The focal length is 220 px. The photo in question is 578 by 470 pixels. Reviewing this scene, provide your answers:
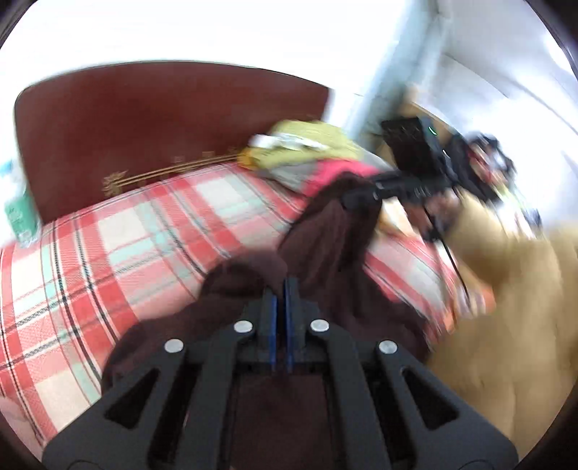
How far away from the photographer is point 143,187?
362 millimetres

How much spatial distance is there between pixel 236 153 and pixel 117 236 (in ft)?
1.188

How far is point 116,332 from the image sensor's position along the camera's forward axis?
179 mm

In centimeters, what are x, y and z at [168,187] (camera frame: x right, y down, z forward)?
(-22.0, -8.5, 38.4)

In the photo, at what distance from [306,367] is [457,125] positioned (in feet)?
6.951

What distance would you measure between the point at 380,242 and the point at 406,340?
0.228 m

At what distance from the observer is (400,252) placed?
44.8 centimetres

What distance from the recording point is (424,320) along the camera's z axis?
0.316 m

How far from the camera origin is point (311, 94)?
22.97 inches

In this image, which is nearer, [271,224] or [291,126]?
[271,224]

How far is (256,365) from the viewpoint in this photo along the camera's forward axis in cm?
6.6

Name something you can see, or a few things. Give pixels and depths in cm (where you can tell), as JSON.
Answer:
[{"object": "plaid bed", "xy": [126, 235], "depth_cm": 27.5}, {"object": "green-labelled bottle", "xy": [18, 209]}, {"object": "dark brown garment", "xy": [325, 246]}, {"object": "dark red headboard", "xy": [162, 126], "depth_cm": 34.2}]

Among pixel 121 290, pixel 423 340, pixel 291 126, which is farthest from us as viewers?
pixel 291 126

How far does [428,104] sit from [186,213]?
196.5 cm

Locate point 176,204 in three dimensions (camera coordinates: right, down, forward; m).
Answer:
(-0.187, -0.049, 0.359)

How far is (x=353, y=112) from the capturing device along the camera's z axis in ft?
2.759

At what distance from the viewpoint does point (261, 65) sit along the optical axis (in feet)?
1.313

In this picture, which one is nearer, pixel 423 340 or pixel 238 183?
pixel 423 340
